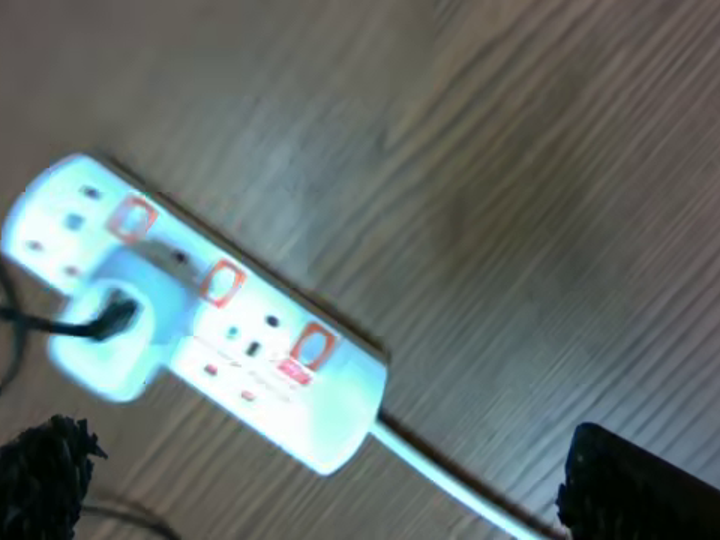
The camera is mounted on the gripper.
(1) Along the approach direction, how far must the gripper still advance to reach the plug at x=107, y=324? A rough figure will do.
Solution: 10 cm
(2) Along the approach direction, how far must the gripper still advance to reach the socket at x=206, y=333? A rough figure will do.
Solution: 13 cm
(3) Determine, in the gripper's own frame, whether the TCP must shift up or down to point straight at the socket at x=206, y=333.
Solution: Down
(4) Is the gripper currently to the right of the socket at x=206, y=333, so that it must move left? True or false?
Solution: True
